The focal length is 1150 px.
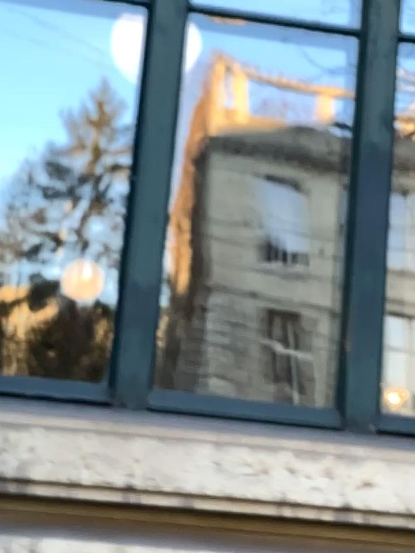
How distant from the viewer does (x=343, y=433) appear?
95.1 inches

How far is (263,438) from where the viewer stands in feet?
7.68

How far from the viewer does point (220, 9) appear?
289 cm

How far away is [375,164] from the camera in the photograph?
2795 mm

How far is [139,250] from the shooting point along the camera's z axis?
2664 millimetres

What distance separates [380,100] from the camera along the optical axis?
2.84 metres

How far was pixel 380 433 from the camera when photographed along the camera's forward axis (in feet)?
8.00

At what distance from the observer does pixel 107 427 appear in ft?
7.55

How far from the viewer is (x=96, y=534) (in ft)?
7.41
